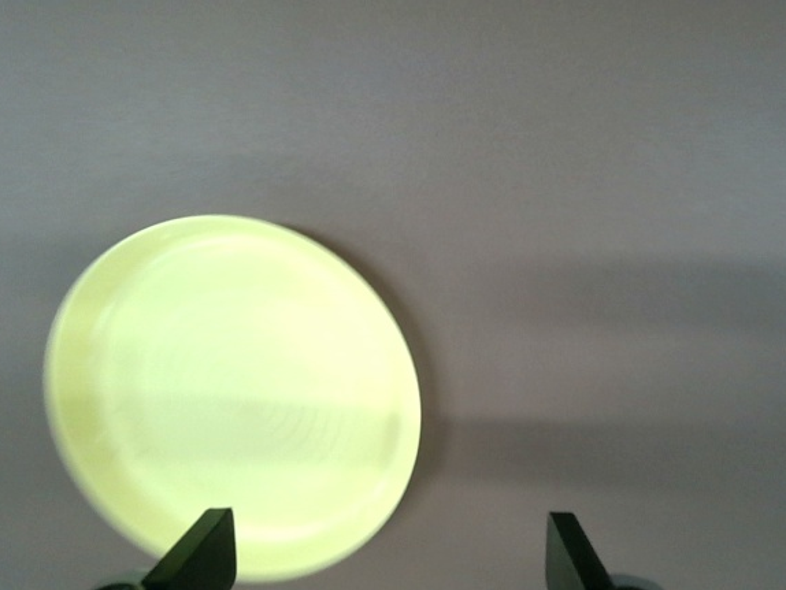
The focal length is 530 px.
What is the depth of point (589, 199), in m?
0.239
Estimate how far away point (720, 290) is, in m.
0.243
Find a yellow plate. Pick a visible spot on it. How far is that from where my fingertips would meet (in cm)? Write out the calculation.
Where the fingertips would meet: at (397, 523), depth ≈ 16.4 cm
Yellow plate: at (233, 394), depth ≈ 26.7 cm
Forward = object depth − fingertip depth = 26.7 − 16.4 = 10.3 cm
Right of the fingertips ≈ -8.9 cm
Down from the fingertips ≈ -2.7 cm
Total distance = √(forward² + right² + down²) = √(10.3² + (-8.9)² + (-2.7)²) = 13.9 cm
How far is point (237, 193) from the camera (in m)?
0.251
